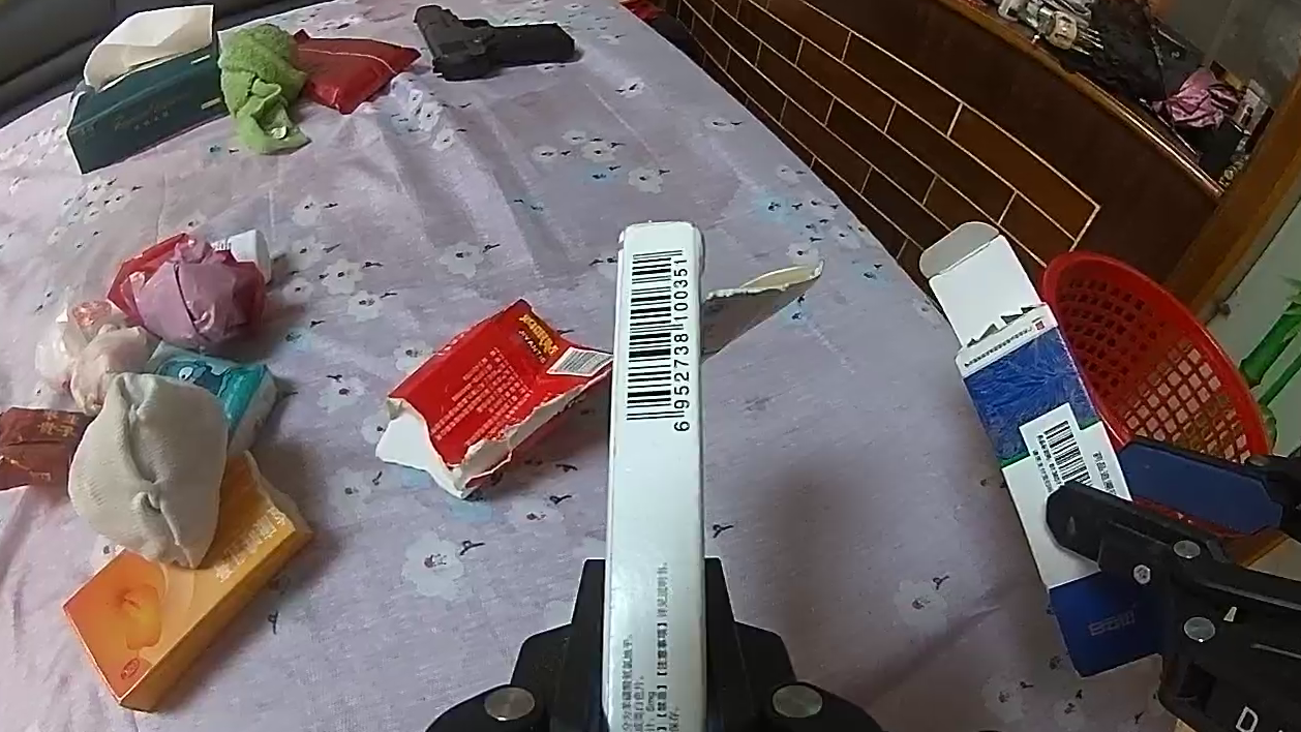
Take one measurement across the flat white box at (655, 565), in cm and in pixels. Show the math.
Real size ≈ 1.4 cm
Edge pixels: (605, 565), (704, 565)
Size in the image = 704 - 605 = 99 px
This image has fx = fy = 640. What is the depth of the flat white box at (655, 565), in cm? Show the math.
Depth = focal length × real size / size in the image = 640 × 1.4 / 99 = 9.1 cm
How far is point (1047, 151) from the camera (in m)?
0.555
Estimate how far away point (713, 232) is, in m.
0.346
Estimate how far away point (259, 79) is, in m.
0.350
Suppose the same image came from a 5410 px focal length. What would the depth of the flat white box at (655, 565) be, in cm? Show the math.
Depth = focal length × real size / size in the image = 5410 × 1.4 / 99 = 76.5 cm
